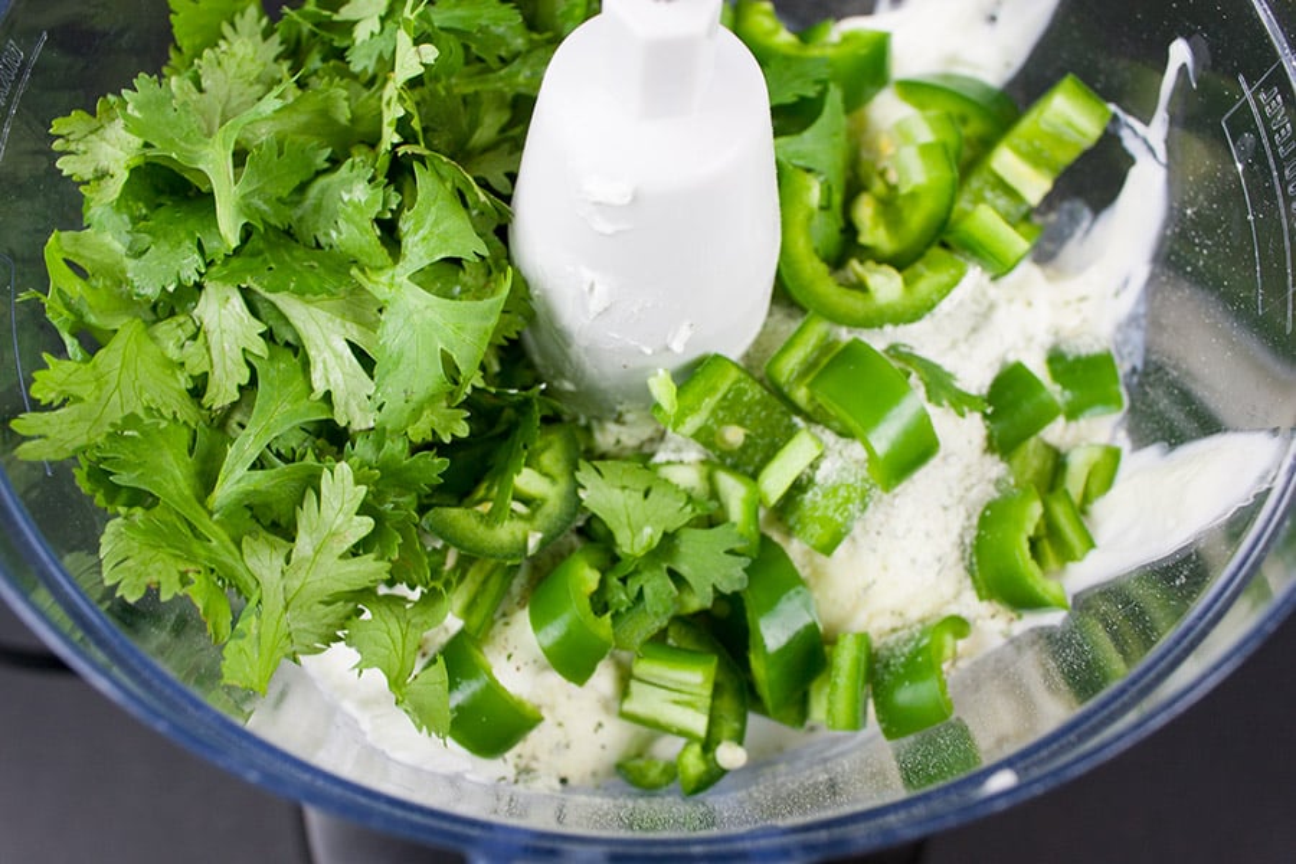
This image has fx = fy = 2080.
required jaw opening for the green pepper slice at (1024, 174) (metres): 0.013
the green pepper slice at (1024, 174) size along longest axis (metres): 0.038
physical length of the cilantro leaf at (212, 111) (metres): 0.036
the cilantro at (303, 583) length (metres): 0.035
